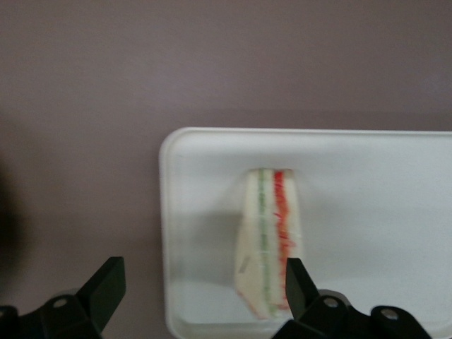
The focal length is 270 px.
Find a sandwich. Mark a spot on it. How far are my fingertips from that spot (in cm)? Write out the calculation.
Where the fingertips would meet: pixel (207, 260), depth ≈ 16.3 cm
Sandwich: pixel (269, 240), depth ≈ 26.7 cm
Ahead = object depth - fingertip depth = 26.7 - 16.3 = 10.4 cm
Right of the fingertips ≈ 5.3 cm
Down from the fingertips ≈ 1.3 cm
Total distance = √(ahead² + right² + down²) = √(10.4² + 5.3² + 1.3²) = 11.7 cm
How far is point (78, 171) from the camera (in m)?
0.307
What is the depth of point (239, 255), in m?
0.312
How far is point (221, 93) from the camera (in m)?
0.295
